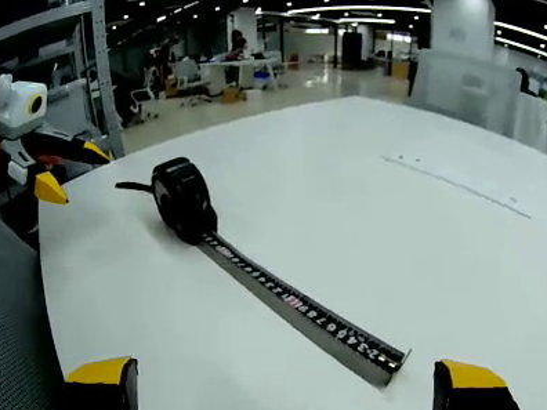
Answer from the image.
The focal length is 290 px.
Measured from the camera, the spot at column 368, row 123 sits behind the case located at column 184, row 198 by 37.7cm.
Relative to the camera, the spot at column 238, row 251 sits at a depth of 29.4cm.
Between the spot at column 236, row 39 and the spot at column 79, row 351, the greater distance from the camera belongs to the spot at column 236, row 39.
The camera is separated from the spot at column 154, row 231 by 33.8cm.
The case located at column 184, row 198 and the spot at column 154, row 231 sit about 7.2cm from each other.
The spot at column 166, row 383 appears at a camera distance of 17.5cm.
